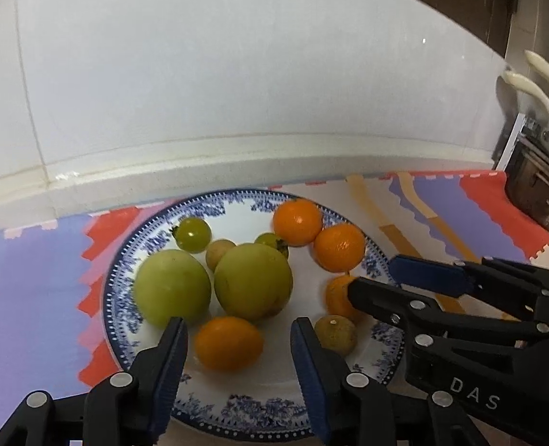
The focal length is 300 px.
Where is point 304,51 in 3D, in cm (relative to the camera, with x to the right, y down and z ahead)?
(3.1, -15.9, 24.1)

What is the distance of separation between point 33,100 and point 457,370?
30.8 centimetres

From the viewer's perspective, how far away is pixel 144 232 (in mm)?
221

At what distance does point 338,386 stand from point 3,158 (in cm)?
30.0

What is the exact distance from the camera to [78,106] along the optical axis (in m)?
0.190

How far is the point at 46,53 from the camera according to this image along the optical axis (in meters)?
0.149

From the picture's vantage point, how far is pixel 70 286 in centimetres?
18.1

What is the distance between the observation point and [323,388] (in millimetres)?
72

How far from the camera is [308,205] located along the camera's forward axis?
0.783 ft

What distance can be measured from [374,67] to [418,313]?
269 mm

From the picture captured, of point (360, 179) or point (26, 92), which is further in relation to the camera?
point (360, 179)

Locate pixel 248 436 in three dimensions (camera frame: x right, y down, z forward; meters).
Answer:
(-0.010, 0.105, 0.118)

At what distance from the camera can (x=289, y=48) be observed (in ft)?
0.769

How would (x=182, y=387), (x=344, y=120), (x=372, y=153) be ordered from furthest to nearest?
1. (x=372, y=153)
2. (x=344, y=120)
3. (x=182, y=387)

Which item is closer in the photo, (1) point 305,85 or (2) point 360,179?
(1) point 305,85

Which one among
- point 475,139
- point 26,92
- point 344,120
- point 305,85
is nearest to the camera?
point 26,92

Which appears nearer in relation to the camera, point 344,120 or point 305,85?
point 305,85

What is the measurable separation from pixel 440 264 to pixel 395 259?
32 mm

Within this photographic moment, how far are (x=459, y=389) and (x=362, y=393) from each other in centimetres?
4.0

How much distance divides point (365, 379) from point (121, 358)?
13.3 cm

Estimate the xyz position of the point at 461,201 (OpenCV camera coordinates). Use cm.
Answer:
(28.1, -3.8, 37.7)

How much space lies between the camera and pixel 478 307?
226 millimetres

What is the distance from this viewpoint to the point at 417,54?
0.924 ft
